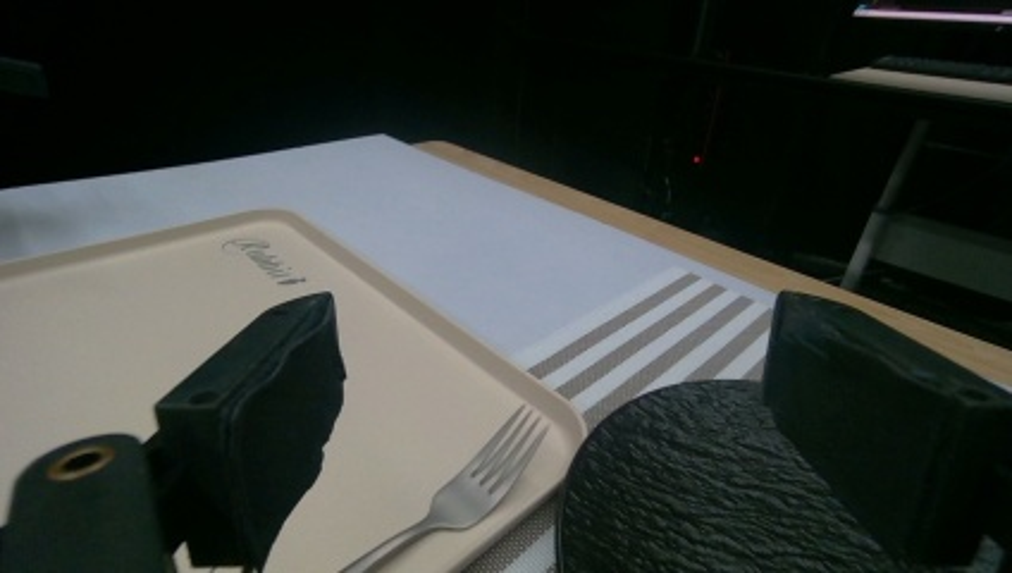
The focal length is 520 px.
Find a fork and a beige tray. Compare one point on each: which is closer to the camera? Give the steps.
Fork: at (466, 500), depth ≈ 22.9 cm
Beige tray: at (120, 309), depth ≈ 34.0 cm
Depths: 22.9 < 34.0
Answer: fork
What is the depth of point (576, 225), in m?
0.509
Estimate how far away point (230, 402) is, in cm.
6.0
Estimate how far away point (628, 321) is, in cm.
36.5
